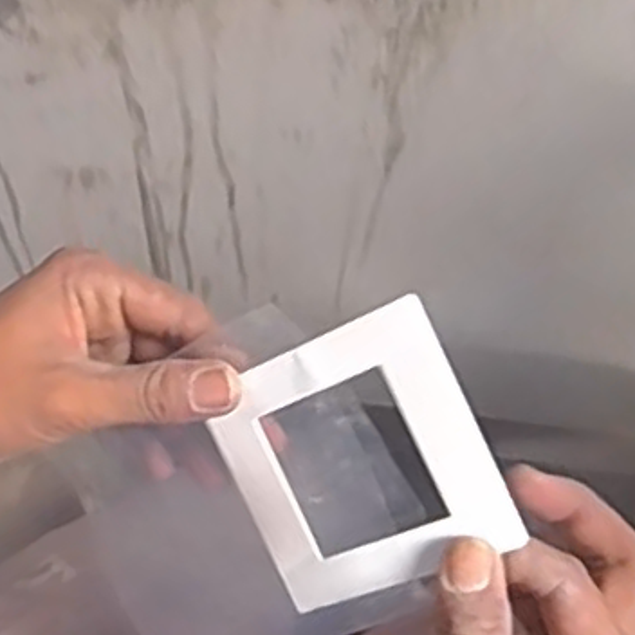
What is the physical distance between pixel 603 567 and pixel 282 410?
0.12m

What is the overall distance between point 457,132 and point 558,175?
59mm

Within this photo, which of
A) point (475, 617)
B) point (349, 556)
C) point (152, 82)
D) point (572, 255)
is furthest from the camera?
point (572, 255)

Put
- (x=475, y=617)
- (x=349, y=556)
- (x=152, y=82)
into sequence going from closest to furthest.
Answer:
1. (x=475, y=617)
2. (x=349, y=556)
3. (x=152, y=82)

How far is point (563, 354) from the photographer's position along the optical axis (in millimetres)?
692

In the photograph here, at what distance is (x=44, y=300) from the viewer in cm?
35.3

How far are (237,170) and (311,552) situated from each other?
25.9 centimetres

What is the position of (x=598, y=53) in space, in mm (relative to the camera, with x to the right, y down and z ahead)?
(115, -109, 453)

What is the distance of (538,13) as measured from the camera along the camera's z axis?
43.7 cm

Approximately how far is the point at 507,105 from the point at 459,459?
0.703 ft

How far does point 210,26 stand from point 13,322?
0.581 ft

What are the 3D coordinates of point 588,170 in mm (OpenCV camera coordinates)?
(130, -70, 520)

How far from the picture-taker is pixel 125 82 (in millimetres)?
501

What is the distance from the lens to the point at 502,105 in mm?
487

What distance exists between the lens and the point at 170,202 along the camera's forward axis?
59.0 cm

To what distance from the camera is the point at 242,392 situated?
1.142 ft

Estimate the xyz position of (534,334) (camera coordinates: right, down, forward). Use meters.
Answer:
(0.136, 0.012, 0.667)

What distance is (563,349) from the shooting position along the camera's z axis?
0.69 m

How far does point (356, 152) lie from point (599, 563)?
0.828 feet

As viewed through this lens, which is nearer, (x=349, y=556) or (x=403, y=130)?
(x=349, y=556)

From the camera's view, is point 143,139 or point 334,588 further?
point 143,139

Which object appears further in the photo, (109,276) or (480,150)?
(480,150)

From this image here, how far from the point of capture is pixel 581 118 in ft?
1.61
